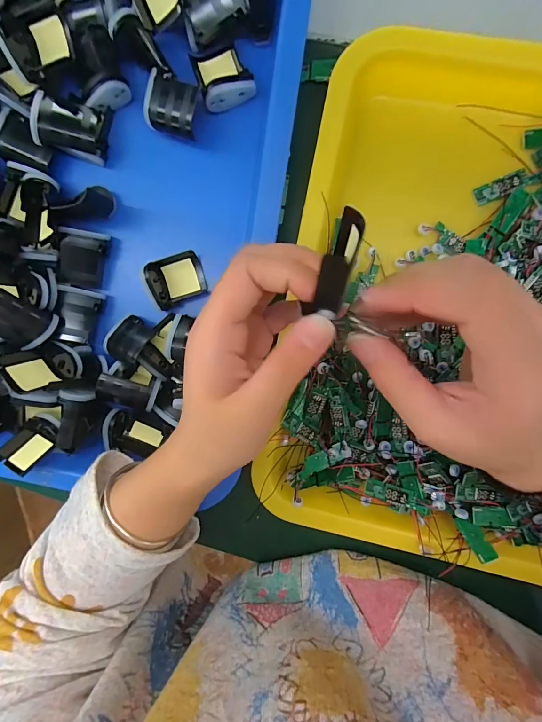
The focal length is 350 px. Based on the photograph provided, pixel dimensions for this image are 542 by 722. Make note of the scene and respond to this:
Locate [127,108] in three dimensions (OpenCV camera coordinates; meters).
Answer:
(-0.107, -0.188, 0.263)

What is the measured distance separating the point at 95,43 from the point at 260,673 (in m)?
0.416

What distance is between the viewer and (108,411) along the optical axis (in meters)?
0.278

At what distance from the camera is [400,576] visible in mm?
253

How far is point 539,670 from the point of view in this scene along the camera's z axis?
0.234 m

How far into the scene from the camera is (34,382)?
0.243 m

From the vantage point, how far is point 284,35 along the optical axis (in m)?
0.214

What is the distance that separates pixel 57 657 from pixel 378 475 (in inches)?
9.29

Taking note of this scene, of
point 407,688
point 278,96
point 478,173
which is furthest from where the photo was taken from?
point 478,173

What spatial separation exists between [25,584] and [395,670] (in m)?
0.229

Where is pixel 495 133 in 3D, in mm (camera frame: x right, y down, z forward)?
(153, -155, 241)

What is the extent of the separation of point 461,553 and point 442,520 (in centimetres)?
2.2

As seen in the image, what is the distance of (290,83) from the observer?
0.716ft

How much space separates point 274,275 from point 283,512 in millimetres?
187

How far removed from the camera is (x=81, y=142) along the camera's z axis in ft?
0.831

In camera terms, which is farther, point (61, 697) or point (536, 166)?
point (536, 166)

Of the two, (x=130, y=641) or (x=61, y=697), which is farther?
(x=130, y=641)

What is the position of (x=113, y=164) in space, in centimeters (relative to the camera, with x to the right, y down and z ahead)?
(-12.2, -15.2, 27.5)

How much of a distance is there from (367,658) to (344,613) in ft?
0.105

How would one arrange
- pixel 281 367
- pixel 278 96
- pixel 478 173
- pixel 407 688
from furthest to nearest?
pixel 478 173 → pixel 278 96 → pixel 407 688 → pixel 281 367

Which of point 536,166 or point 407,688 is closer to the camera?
point 407,688

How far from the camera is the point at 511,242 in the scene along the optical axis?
236mm

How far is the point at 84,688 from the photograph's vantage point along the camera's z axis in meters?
0.210
